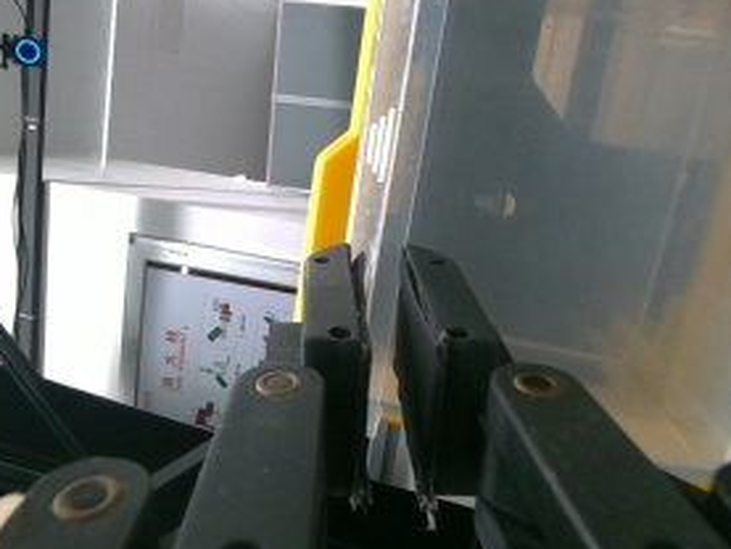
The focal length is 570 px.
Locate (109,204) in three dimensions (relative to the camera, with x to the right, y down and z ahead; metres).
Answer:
(-0.686, -0.187, 1.475)

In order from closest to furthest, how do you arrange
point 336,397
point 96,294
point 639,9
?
point 336,397 → point 639,9 → point 96,294

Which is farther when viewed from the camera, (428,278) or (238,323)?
(238,323)

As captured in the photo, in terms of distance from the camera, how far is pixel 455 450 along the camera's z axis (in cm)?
8.2

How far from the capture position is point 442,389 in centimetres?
8.0

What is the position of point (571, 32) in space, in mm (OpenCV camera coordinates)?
(48, -57, 137)

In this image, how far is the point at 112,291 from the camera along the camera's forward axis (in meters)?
1.500

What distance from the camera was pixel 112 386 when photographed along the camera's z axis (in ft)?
5.037

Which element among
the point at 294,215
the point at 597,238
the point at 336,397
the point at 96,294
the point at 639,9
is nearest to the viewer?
the point at 336,397

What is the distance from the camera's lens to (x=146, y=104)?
228.4cm

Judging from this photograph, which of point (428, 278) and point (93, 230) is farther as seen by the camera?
point (93, 230)

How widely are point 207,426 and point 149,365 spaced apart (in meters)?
0.226

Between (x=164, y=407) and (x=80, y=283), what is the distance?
41.7 centimetres

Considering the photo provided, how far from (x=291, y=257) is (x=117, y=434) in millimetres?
598

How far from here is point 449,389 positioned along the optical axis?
0.080 meters

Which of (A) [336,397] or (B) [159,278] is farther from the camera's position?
(B) [159,278]

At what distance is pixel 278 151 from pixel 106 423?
3.432 feet

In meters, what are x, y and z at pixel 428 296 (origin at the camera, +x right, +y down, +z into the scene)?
(0.009, 0.003, 0.089)

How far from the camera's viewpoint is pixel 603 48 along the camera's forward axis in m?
0.138

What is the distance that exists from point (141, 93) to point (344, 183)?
2395 millimetres

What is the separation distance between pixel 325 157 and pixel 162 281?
140.3 centimetres

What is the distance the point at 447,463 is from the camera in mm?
82

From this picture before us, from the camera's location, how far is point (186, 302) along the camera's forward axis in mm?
1440
